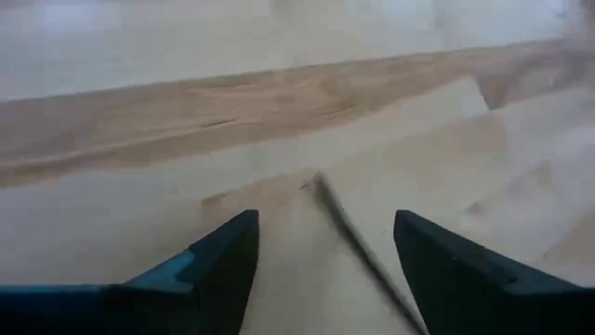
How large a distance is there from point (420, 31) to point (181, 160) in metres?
0.161

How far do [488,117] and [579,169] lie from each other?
0.324ft

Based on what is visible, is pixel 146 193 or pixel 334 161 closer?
pixel 146 193

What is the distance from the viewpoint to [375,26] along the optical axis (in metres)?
0.165

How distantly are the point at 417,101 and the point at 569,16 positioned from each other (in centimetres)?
26.6

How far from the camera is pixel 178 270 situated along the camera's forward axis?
0.205 feet

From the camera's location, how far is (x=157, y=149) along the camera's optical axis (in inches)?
3.96

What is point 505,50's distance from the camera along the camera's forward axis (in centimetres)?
22.0

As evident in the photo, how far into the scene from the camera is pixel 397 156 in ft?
0.478

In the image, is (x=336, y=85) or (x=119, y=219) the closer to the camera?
(x=119, y=219)

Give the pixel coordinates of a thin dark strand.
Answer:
(358, 247)

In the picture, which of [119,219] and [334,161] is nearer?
[119,219]

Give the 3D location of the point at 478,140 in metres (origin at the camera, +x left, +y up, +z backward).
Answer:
(-0.106, 0.018, -0.177)

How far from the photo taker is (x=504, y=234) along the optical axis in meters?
0.164

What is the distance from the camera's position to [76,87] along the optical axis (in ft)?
0.312

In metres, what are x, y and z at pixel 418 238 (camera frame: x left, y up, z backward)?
(-0.034, -0.020, -0.086)

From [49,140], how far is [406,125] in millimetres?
146

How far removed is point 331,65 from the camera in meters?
0.143
